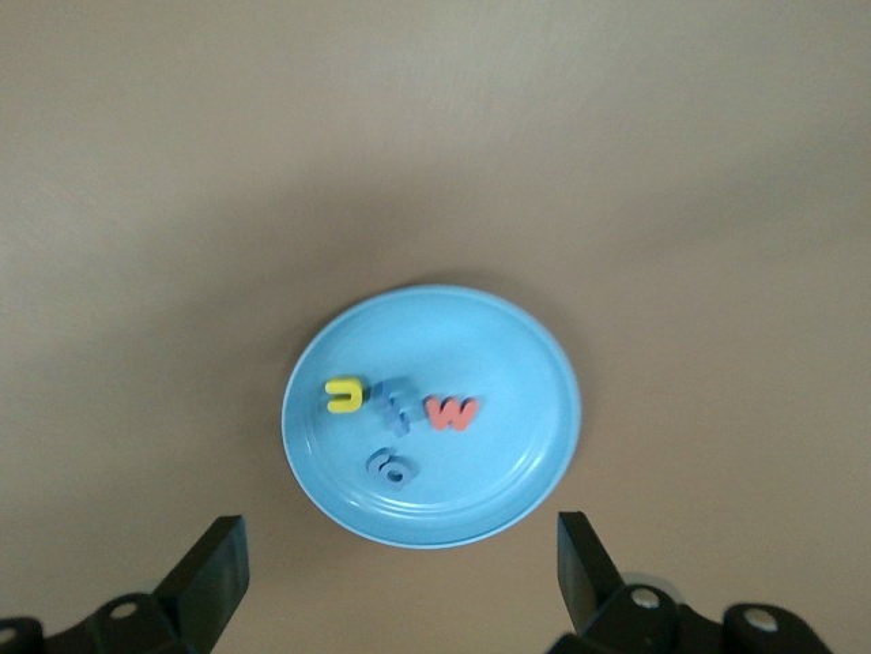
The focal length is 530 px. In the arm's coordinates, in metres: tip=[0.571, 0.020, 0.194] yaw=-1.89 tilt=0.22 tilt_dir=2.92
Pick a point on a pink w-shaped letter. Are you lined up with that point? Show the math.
Pink w-shaped letter: at (445, 414)
Where the gripper would land: (412, 325)
Gap right in the picture: about 0.022 m
Gap up in the picture: about -0.066 m
Picture right, in the arm's axes = (cos(yaw), sin(yaw)) = (cos(-1.89), sin(-1.89)) = (-0.314, -0.949)
Picture up, in the arm's axes = (-sin(yaw), cos(yaw)) = (0.949, -0.314)
Move = gap right * picture right + gap up * picture up = 0.022 * (-0.314, -0.949) + (-0.066) * (0.949, -0.314) = (-0.070, 0.000) m
Target = tip + move = (0.571, 0.020) + (-0.070, 0.000) = (0.501, 0.020) m
Length of the move = sqrt((-0.070)^2 + 0.000^2) = 0.070 m
Lined up (within 0.02 m)? 0.070 >= 0.02, so no
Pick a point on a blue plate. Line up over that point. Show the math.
Blue plate: at (406, 483)
Where the gripper would land: (412, 325)
Gap right in the picture: about -0.007 m
Gap up in the picture: about -0.119 m
Picture right, in the arm's axes = (cos(yaw), sin(yaw)) = (cos(-1.89), sin(-1.89)) = (-0.314, -0.949)
Picture up, in the arm's axes = (-sin(yaw), cos(yaw)) = (0.949, -0.314)
Move = gap right * picture right + gap up * picture up = -0.007 * (-0.314, -0.949) + (-0.119) * (0.949, -0.314) = (-0.111, 0.044) m
Target = tip + move = (0.571, 0.020) + (-0.111, 0.044) = (0.460, 0.064) m
Length of the move = sqrt((-0.111)^2 + 0.044^2) = 0.119 m
Lined up before the move (within 0.02 m)? 0.119 >= 0.02, so no
